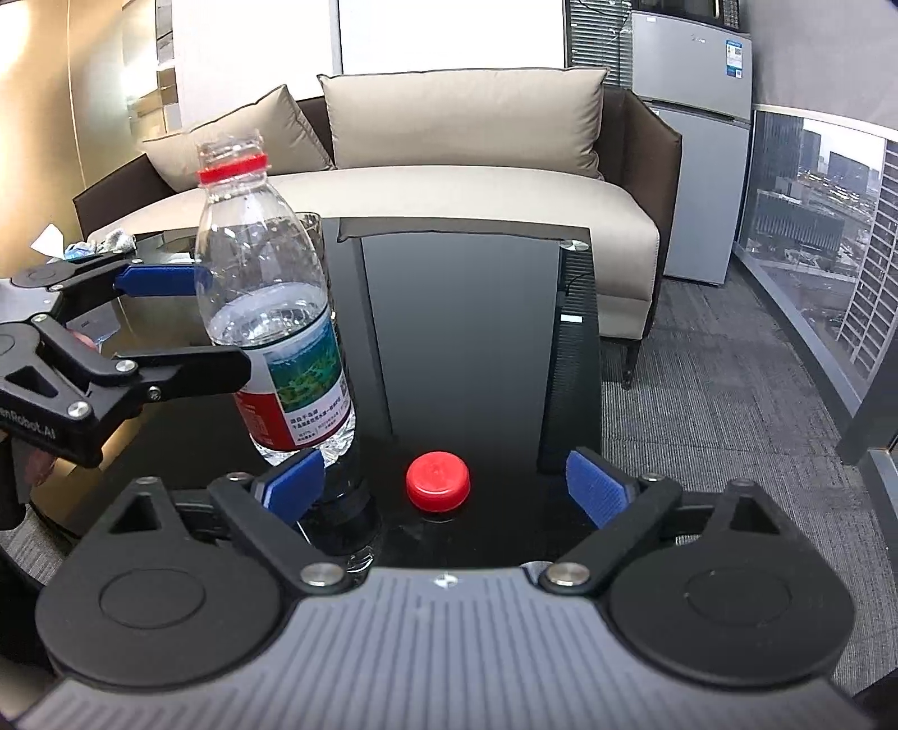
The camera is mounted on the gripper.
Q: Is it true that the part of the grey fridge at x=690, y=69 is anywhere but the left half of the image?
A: yes
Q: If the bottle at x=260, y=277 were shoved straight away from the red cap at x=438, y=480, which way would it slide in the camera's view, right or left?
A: left
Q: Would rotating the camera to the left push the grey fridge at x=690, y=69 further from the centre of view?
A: yes
